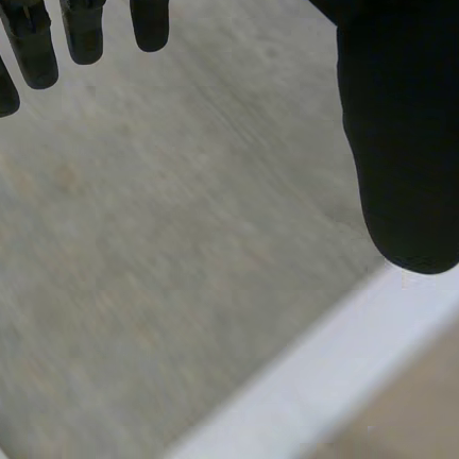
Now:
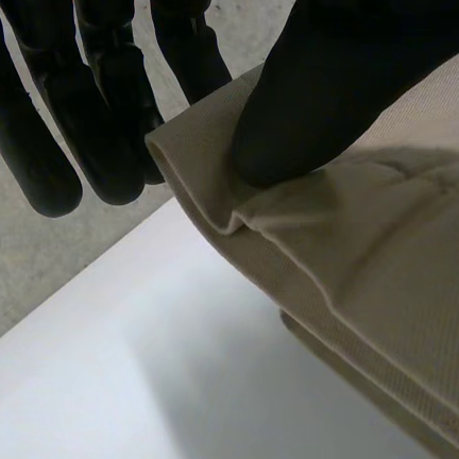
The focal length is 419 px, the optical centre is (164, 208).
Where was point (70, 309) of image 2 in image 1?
[248, 423]
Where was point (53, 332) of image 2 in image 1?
[237, 443]
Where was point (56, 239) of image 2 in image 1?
[227, 357]
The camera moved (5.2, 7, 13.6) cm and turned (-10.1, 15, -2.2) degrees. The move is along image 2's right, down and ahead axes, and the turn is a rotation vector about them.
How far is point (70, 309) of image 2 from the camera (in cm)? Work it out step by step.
Same point in image 1: (248, 423)
Lens distortion: small
Without the rotation = (248, 423) rotated by (10.1, -15, 2.2) degrees = (129, 335)
Disparity in x = 129 − 70 = 59 px
Pixels from centre = 129 − 164 = -35 px
Depth = (focal length × move right − pixels from centre × move ahead) / disparity = (419 × 5.2 − (-35) × 13.6) / 59 = (2178.8 − (-476)) / 59 = 2654.8 / 59 = 45.0 cm
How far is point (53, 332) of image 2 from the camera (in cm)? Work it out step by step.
Same point in image 1: (237, 443)
Lens distortion: small
Without the rotation = (237, 443) rotated by (10.1, -15, 2.2) degrees = (118, 353)
Disparity in x = 118 − 53 = 65 px
Pixels from centre = 118 − 164 = -46 px
Depth = (focal length × move right − pixels from centre × move ahead) / disparity = (419 × 5.2 − (-46) × 13.6) / 65 = (2178.8 − (-625.6)) / 65 = 2804.4 / 65 = 43.1 cm
